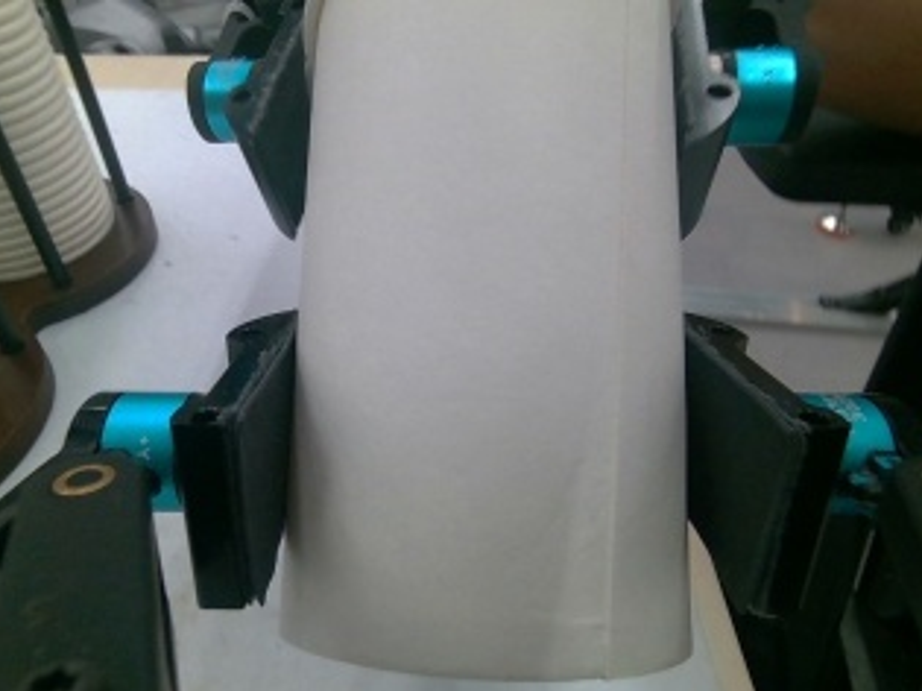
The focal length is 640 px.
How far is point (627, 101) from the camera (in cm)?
8.1
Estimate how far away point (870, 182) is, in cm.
28.3
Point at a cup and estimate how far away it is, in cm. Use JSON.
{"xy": [490, 352], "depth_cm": 7.9}
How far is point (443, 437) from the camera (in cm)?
7.9
